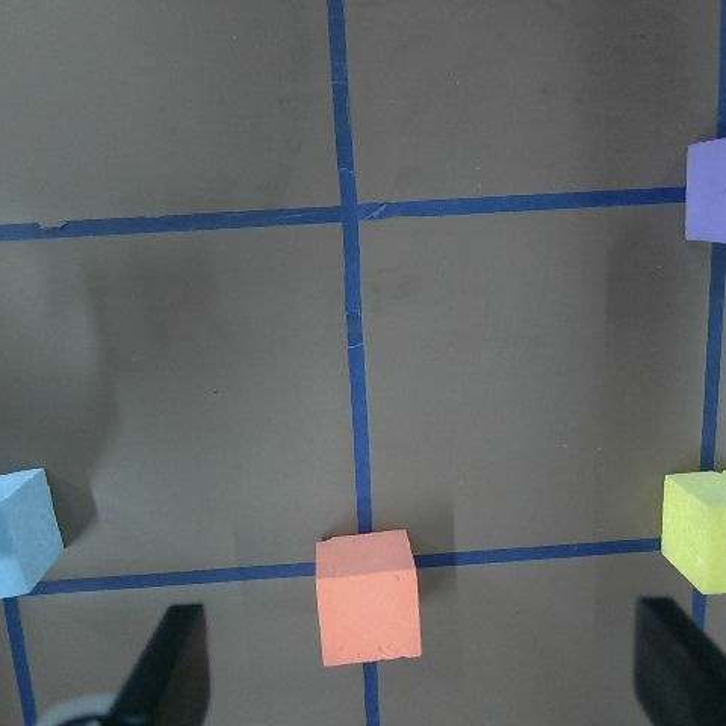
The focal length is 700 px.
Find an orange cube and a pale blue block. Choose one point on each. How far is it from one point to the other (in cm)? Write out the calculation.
Orange cube: pixel (366, 583), depth ~ 42.4 cm
Pale blue block: pixel (14, 502), depth ~ 41.8 cm
Offset in the image plane ~ 21.7 cm
Depth offset = 42.4 - 41.8 = 0.6 cm
Total distance = sqrt(offset in the image plane**2 + depth offset**2) = sqrt(21.7**2 + 0.6**2) = 21.7 cm
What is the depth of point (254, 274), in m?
0.443
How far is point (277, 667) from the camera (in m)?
0.500
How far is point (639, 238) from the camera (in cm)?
44.9
